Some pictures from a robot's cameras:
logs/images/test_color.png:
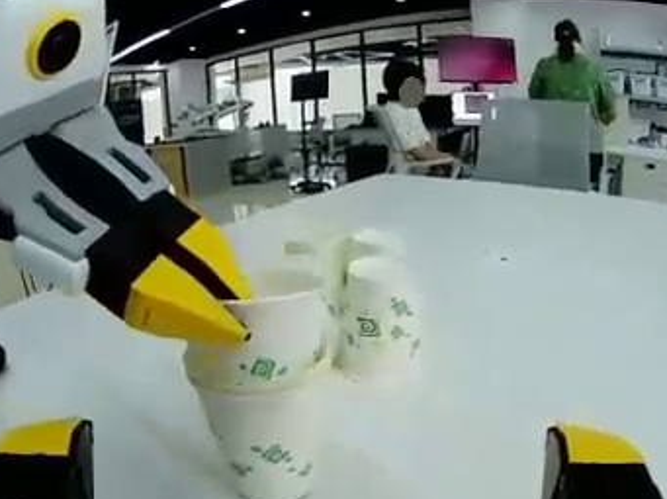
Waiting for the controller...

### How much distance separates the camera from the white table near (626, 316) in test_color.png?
35.3 cm

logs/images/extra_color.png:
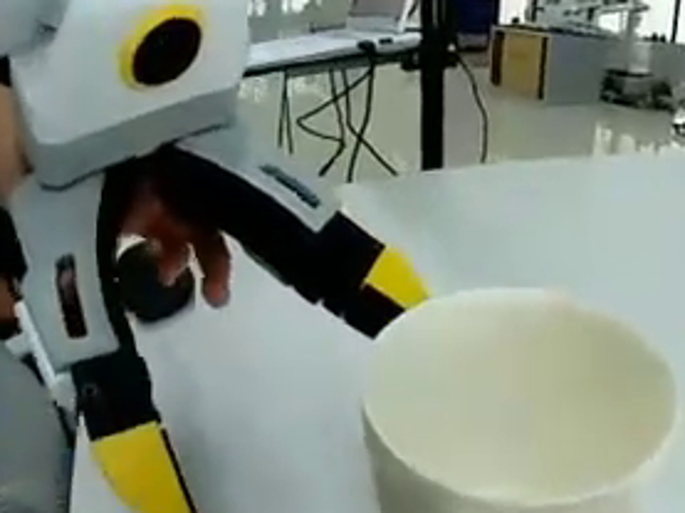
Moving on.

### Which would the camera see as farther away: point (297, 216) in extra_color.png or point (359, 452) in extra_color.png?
point (359, 452) in extra_color.png

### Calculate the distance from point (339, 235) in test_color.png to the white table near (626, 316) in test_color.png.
32.0 cm

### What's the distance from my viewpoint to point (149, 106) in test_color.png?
510.3 cm

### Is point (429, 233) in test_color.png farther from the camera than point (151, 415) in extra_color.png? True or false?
true

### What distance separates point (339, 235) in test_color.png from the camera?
39.2 cm

